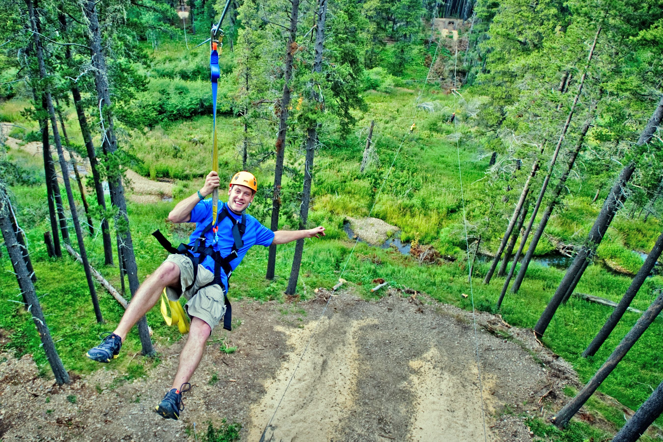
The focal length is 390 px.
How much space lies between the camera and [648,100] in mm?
9812

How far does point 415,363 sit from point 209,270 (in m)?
7.50

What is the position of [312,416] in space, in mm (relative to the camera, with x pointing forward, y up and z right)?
(8344, -4232, -409)

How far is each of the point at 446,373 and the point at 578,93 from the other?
28.6ft

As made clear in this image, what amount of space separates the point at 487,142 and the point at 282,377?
17730 millimetres

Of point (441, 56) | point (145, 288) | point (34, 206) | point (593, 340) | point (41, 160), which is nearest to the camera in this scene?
point (145, 288)

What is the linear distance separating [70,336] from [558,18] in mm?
26131

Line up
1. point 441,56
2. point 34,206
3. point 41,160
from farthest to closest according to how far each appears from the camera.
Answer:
point 441,56 → point 41,160 → point 34,206

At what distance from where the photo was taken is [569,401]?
30.5 ft

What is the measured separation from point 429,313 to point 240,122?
8637mm

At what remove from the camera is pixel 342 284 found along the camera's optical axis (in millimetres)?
14242

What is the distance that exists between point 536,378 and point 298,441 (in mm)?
6614

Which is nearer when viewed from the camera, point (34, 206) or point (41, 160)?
point (34, 206)

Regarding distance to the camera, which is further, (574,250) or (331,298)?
(574,250)

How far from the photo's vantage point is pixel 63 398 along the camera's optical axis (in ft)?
26.3

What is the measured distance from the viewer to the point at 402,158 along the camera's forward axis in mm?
27609

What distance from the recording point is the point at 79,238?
9.48 m

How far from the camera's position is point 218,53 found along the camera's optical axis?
4.41 m

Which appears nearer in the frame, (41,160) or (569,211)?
(569,211)

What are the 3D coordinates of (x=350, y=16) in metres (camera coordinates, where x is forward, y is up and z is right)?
(16.25, 8.61, 0.80)

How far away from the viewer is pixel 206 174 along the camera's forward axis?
26453 millimetres

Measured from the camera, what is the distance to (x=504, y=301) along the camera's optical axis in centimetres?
1451

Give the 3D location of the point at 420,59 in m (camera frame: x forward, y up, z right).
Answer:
(48.88, 20.41, 11.22)
